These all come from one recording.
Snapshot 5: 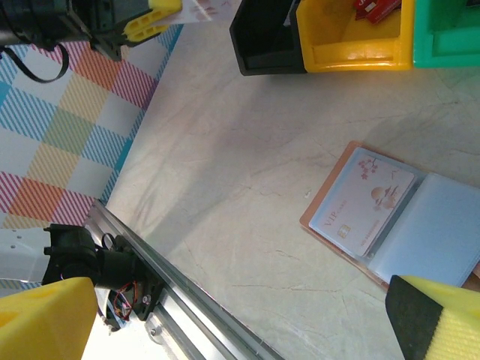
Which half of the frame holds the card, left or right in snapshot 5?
Right.
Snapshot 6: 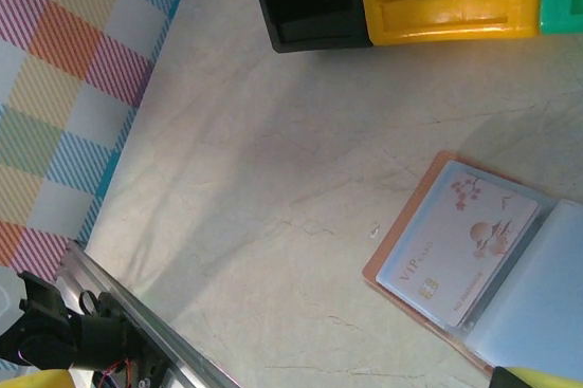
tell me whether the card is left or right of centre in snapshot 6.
Right.
